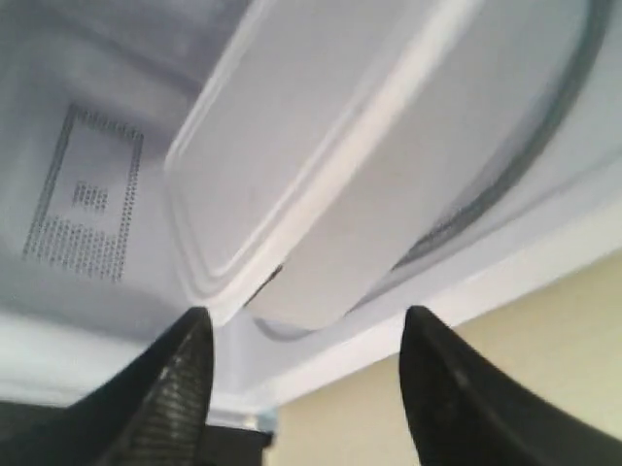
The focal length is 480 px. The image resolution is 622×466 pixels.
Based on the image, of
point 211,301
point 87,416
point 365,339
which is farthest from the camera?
point 365,339

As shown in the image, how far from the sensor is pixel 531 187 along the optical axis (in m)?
0.184

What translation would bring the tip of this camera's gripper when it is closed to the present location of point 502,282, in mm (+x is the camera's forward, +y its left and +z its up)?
(74, -79, 4)

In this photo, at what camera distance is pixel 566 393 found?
7.69 inches

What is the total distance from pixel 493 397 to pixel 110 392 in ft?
0.202

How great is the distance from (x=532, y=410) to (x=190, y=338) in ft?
0.205

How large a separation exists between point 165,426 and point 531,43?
6.87 inches

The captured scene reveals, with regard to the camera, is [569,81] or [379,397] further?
[379,397]

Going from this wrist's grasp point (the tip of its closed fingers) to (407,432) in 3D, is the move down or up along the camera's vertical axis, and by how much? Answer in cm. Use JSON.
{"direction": "down", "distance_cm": 7.7}

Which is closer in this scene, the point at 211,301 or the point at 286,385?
the point at 211,301

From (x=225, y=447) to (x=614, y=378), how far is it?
185mm

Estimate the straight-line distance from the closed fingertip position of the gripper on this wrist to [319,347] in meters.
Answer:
0.121

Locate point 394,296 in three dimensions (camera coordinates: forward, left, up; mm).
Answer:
(216, -38, -38)

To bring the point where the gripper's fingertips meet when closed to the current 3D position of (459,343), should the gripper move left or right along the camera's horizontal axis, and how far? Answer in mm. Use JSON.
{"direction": "right", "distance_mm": 31}

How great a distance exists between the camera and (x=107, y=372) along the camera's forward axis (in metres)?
0.230

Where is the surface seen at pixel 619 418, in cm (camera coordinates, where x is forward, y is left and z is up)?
(17.9, -11.5, -7.7)

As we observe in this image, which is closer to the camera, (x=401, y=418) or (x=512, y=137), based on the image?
(x=512, y=137)

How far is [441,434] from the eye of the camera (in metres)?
0.090

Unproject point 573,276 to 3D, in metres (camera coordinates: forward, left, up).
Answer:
(0.208, -0.114, -0.027)

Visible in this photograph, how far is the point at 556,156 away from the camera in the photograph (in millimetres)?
180

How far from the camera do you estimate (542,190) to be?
0.180m

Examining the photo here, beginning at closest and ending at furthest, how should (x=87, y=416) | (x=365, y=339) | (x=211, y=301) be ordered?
(x=87, y=416) → (x=211, y=301) → (x=365, y=339)

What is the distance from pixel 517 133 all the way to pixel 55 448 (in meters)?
0.182

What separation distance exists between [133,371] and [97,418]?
0.050 feet

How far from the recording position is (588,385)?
0.190m

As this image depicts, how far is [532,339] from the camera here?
0.213 m

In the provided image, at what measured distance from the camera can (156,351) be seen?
0.091 metres
